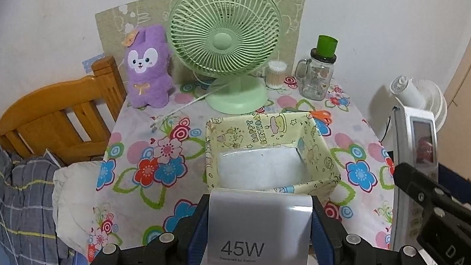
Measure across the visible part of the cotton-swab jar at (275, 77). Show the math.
Actual size ≈ 8.7 cm
Edges: (273, 89), (278, 60)
Size in pixels = √((278 - 273)² + (89 - 60)²) = 29 px
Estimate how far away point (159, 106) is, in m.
0.504
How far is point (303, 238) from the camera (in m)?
0.098
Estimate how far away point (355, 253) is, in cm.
6.6
